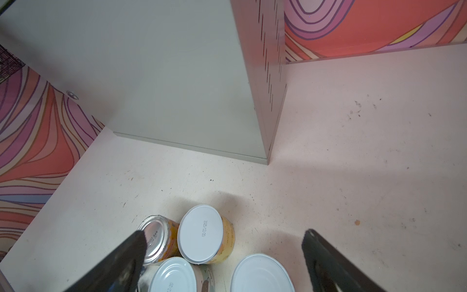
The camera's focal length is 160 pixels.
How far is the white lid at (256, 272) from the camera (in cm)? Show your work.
Real span: about 6.3 cm
Opposite edges: (233, 272), (286, 272)
Span in pixels = 286 - 233 = 53 px
Depth = focal length * real span / span in pixels = 160 * 6.3 / 53 = 19.0 cm
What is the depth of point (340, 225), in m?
0.242
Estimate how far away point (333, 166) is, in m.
0.289
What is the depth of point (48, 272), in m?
0.372
